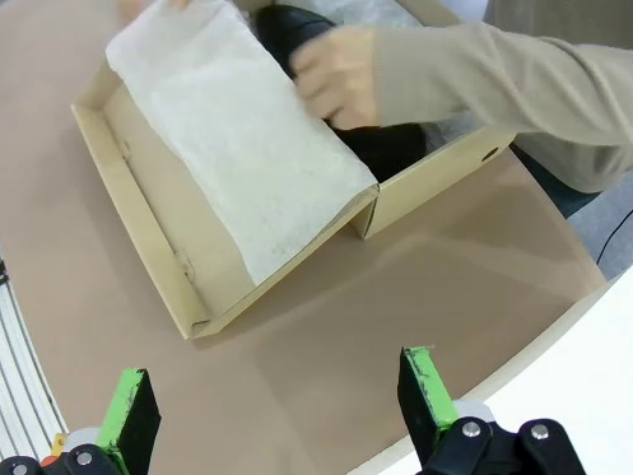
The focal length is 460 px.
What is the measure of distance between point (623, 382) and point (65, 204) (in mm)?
628

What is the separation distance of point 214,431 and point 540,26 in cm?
59.0

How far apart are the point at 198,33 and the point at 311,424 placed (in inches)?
16.57

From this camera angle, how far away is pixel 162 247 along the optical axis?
1.496ft

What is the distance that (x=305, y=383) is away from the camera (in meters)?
0.43

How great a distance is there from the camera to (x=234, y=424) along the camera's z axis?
413mm

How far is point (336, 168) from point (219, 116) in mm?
141

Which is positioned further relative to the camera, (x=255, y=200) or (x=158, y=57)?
(x=158, y=57)

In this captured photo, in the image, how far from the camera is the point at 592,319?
1.035 feet

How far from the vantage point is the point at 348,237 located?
19.04 inches

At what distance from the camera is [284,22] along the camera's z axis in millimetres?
483

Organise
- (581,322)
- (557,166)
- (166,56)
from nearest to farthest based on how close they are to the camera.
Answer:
1. (581,322)
2. (166,56)
3. (557,166)

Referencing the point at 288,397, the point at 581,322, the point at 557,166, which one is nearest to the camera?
the point at 581,322

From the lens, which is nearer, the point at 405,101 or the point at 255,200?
the point at 405,101

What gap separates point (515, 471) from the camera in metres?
0.09

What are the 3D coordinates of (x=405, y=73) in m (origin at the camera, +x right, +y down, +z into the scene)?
(0.070, -0.126, 0.334)

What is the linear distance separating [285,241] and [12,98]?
0.49m

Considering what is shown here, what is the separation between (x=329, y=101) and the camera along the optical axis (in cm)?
36.9

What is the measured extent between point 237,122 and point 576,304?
15.61 inches

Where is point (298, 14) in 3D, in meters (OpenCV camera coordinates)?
(-0.017, -0.253, 0.481)

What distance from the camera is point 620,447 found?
332 millimetres

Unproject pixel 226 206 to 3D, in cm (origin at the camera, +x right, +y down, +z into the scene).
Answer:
(-8.7, -3.0, 43.6)
